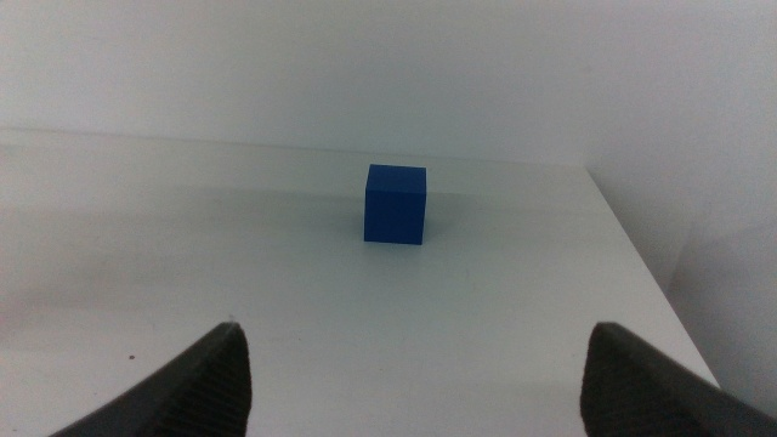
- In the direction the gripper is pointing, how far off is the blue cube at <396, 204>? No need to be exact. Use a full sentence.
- Only counting the approach direction, the blue cube at <396, 204> is forward of the fingertip plane by 33 centimetres.
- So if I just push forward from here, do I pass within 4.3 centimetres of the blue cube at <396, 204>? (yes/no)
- no
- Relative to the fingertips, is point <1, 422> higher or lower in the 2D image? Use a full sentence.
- Point <1, 422> is lower in the 2D image.
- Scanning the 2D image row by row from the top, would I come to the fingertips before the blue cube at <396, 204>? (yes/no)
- No.
